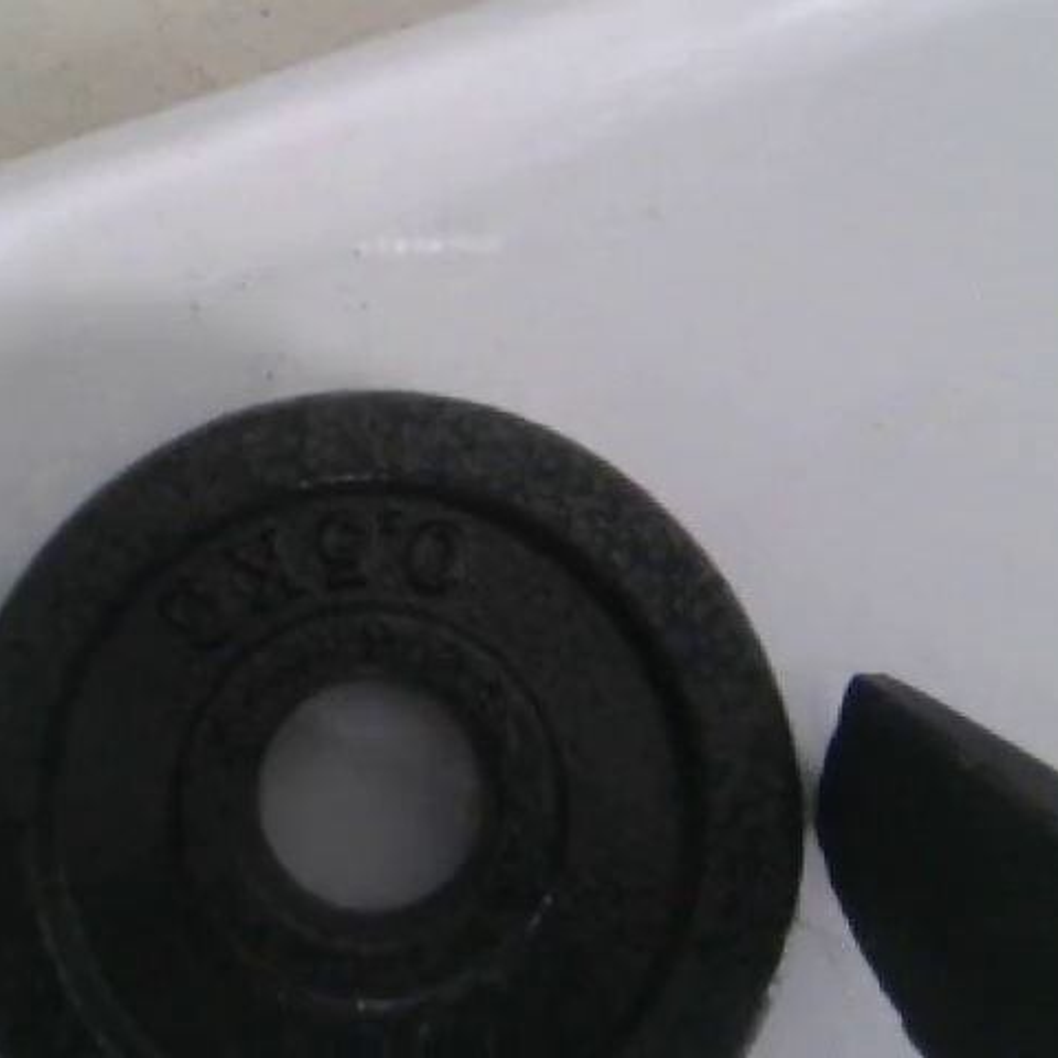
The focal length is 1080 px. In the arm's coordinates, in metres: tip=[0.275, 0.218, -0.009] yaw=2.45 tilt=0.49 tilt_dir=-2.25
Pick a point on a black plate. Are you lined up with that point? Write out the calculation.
Black plate: at (371, 748)
Going straight down, the gripper lands at: (393, 786)
Offset right in the image: about -0.002 m
Offset up in the image: about 0.004 m
Image right, in the arm's axes = (cos(yaw), sin(yaw)) = (cos(2.45), sin(2.45)) = (-0.770, 0.638)
Image up, in the arm's axes = (-sin(yaw), cos(yaw)) = (-0.638, -0.770)
Move = offset right * image right + offset up * image up = -0.002 * (-0.770, 0.638) + 0.004 * (-0.638, -0.770) = (-0.001, -0.004) m
New position = tip + move = (0.275, 0.218) + (-0.001, -0.004) = (0.274, 0.214) m
Distance to move = sqrt((-0.001)^2 + (-0.004)^2) = 0.004 m
Lined up (within 0.02 m)? 0.004 < 0.02, so yes
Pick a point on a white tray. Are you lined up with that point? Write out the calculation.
White tray: at (563, 267)
Going straight down, the gripper lands at: (393, 786)
Offset right in the image: about 0.020 m
Offset up in the image: about 0.061 m
Image right, in the arm's axes = (cos(yaw), sin(yaw)) = (cos(2.45), sin(2.45)) = (-0.770, 0.638)
Image up, in the arm's axes = (-sin(yaw), cos(yaw)) = (-0.638, -0.770)
Move = offset right * image right + offset up * image up = 0.020 * (-0.770, 0.638) + 0.061 * (-0.638, -0.770) = (-0.054, -0.034) m
New position = tip + move = (0.275, 0.218) + (-0.054, -0.034) = (0.221, 0.184) m
Distance to move = sqrt((-0.054)^2 + (-0.034)^2) = 0.064 m
Lined up (within 0.02 m)? 0.064 >= 0.02, so no
